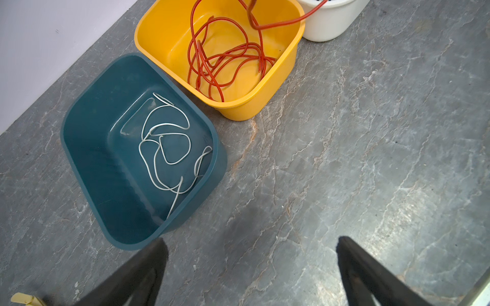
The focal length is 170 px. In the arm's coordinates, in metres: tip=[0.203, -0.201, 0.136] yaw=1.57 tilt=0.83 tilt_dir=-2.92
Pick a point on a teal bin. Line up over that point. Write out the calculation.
Teal bin: at (106, 116)
Spot straight below the gripper: (270, 230)
Gap right in the image ≈ -0.267 m
Gap up in the image ≈ 0.167 m
Image right, in the arm's axes = (cos(yaw), sin(yaw)) = (cos(1.57), sin(1.57)) = (0.001, 1.000)
Image up, in the arm's axes = (-sin(yaw), cos(yaw)) = (-1.000, 0.001)
Move = gap right × image right + gap up × image up = -0.267 × (0.001, 1.000) + 0.167 × (-1.000, 0.001) = (-0.167, -0.267) m
Target = tip + move = (0.203, -0.201) + (-0.167, -0.267) = (0.036, -0.468) m
Distance to move = √((-0.167)² + (-0.267)²) = 0.315 m
Lined up before the move (within 0.02 m)? 0.315 ≥ 0.02, so no
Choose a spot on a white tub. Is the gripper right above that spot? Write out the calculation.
White tub: at (327, 23)
Spot straight below the gripper: (270, 230)
Gap right in the image ≈ 0.092 m
Gap up in the image ≈ 0.238 m
Image right, in the arm's axes = (cos(yaw), sin(yaw)) = (cos(1.57), sin(1.57)) = (0.001, 1.000)
Image up, in the arm's axes = (-sin(yaw), cos(yaw)) = (-1.000, 0.001)
Move = gap right × image right + gap up × image up = 0.092 × (0.001, 1.000) + 0.238 × (-1.000, 0.001) = (-0.238, 0.092) m
Target = tip + move = (0.203, -0.201) + (-0.238, 0.092) = (-0.035, -0.109) m
Distance to move = √((-0.238)² + 0.092²) = 0.255 m
Lined up (within 0.02 m)? 0.255 ≥ 0.02, so no
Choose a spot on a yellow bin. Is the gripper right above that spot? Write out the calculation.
Yellow bin: at (162, 34)
Spot straight below the gripper: (270, 230)
Gap right in the image ≈ -0.169 m
Gap up in the image ≈ 0.297 m
Image right, in the arm's axes = (cos(yaw), sin(yaw)) = (cos(1.57), sin(1.57)) = (0.001, 1.000)
Image up, in the arm's axes = (-sin(yaw), cos(yaw)) = (-1.000, 0.001)
Move = gap right × image right + gap up × image up = -0.169 × (0.001, 1.000) + 0.297 × (-1.000, 0.001) = (-0.297, -0.169) m
Target = tip + move = (0.203, -0.201) + (-0.297, -0.169) = (-0.094, -0.370) m
Distance to move = √((-0.297)² + (-0.169)²) = 0.342 m
Lined up (within 0.02 m)? 0.342 ≥ 0.02, so no
